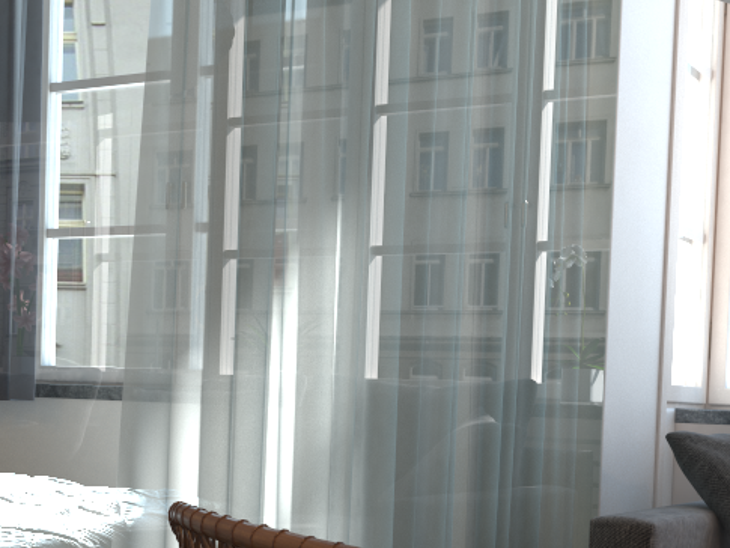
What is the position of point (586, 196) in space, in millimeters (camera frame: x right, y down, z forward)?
(570, -197, 3468)

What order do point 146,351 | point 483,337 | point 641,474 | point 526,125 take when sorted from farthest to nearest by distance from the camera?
point 641,474
point 526,125
point 483,337
point 146,351

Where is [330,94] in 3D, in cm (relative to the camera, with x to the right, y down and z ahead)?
(-6, -31, 242)

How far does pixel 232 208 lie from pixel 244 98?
0.18m

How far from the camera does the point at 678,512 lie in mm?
3108

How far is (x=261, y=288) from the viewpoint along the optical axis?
2.22 m

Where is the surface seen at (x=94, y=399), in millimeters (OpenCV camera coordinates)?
(-379, 176, 1870)

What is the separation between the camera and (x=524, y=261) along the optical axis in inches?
123

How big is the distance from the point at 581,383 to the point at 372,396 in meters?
1.07

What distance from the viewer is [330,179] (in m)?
2.41

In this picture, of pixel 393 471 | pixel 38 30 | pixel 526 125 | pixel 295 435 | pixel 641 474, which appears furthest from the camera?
pixel 641 474

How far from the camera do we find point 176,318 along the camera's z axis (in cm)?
203

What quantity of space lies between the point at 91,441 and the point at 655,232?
245cm

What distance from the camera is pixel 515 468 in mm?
3086

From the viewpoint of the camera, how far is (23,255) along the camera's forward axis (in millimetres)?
1768

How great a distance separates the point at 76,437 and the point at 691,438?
197 centimetres

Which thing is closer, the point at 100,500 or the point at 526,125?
the point at 100,500

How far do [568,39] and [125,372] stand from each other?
181cm

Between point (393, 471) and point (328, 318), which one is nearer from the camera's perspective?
point (328, 318)

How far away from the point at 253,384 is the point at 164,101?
1.57 ft

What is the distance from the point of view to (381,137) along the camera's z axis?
2571 millimetres

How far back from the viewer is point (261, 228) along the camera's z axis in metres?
2.23
